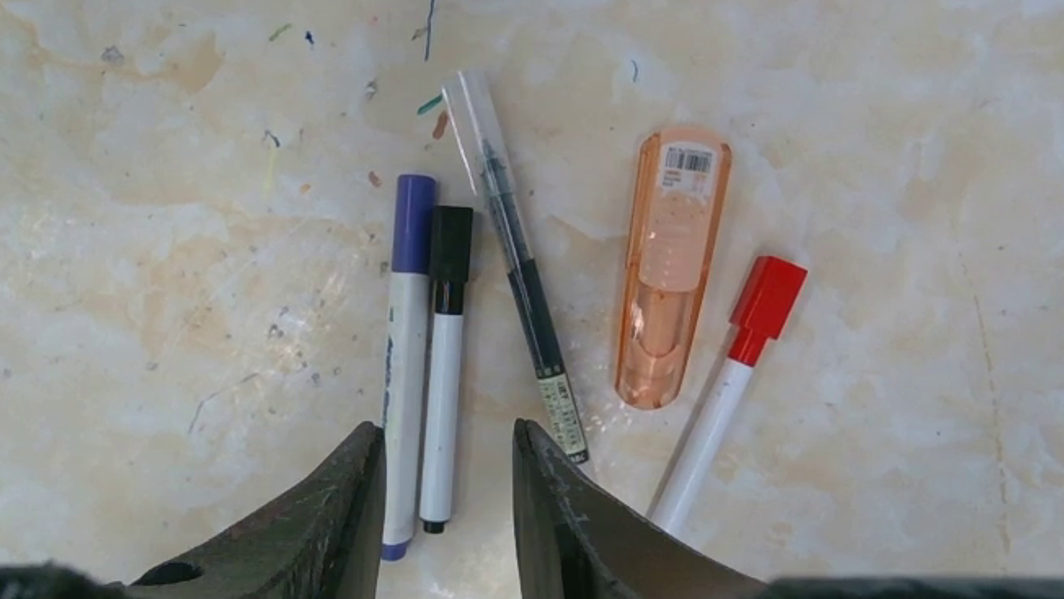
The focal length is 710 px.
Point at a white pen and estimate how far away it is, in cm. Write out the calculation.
Pixel: (451, 221)
Opposite edges: (433, 533), (453, 207)
Apparent size = sqrt((453 - 433)^2 + (533 - 207)^2) = 327 px
Actual size: about 10.4 cm
Distance from the camera = focal length * actual size / apparent size = 710 * 10.4 / 327 = 22.6 cm
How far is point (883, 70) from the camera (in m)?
0.219
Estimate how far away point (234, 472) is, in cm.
23.6
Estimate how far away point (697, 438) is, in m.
0.224
